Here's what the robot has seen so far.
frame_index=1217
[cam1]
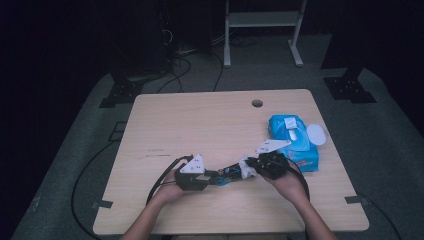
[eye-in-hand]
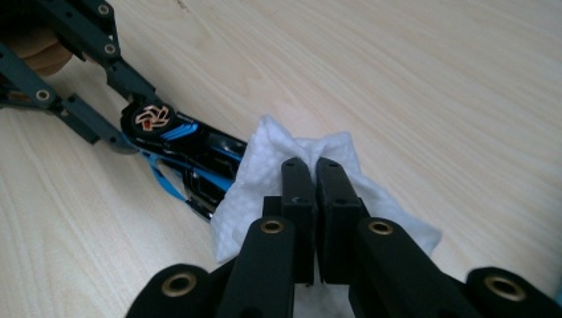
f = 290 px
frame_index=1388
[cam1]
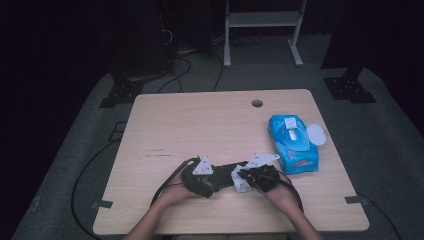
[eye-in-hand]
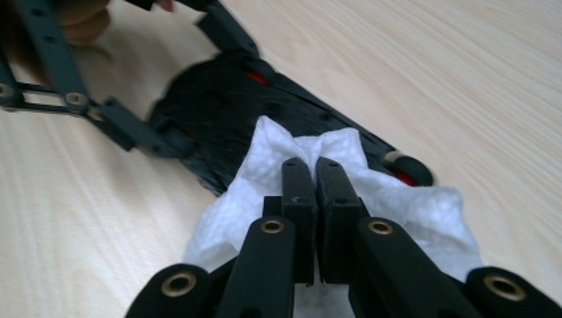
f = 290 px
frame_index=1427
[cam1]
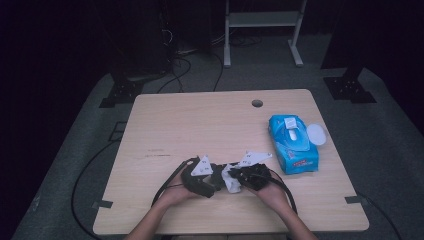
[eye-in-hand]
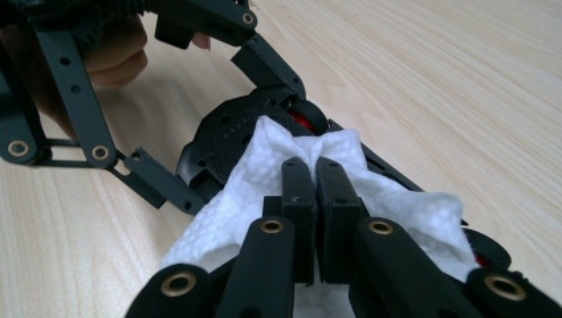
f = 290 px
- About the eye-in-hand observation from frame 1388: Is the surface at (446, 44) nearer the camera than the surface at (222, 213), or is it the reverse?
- the surface at (222, 213)
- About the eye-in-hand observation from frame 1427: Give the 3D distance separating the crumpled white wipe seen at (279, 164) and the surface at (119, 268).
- 0.109 m
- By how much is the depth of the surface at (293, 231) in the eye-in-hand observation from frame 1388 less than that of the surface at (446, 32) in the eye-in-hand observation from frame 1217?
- 0.225 m
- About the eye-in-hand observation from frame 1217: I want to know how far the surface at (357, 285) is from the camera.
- 0.070 m
